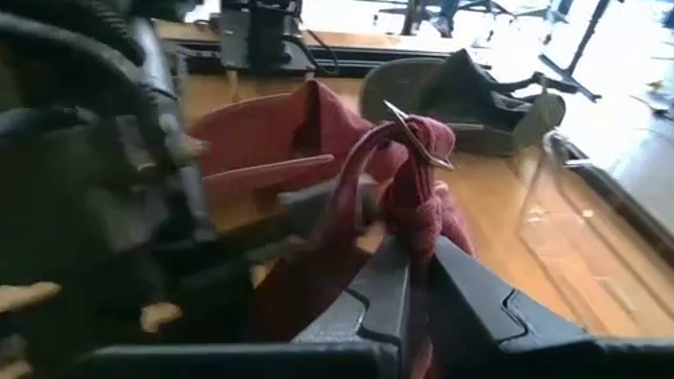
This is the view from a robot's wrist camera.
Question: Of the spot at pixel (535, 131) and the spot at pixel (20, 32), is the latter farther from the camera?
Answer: No

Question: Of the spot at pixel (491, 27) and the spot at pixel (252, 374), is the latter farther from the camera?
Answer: No

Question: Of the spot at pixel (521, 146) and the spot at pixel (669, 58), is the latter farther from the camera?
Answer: Yes

